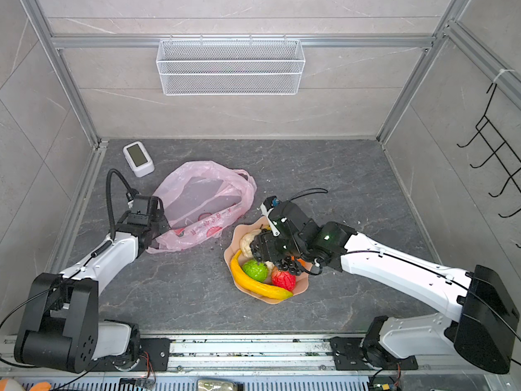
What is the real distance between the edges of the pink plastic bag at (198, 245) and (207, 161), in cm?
26.4
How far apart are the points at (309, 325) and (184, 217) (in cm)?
48.3
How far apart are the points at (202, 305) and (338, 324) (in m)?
0.366
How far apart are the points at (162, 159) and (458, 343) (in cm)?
97.0
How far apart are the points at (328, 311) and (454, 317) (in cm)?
42.2
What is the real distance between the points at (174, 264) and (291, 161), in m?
0.570
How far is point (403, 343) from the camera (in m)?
0.586
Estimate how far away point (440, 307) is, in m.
0.451
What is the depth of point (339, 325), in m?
0.801
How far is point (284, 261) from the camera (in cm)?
79.9
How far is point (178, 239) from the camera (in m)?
0.876
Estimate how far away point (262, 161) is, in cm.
115.7
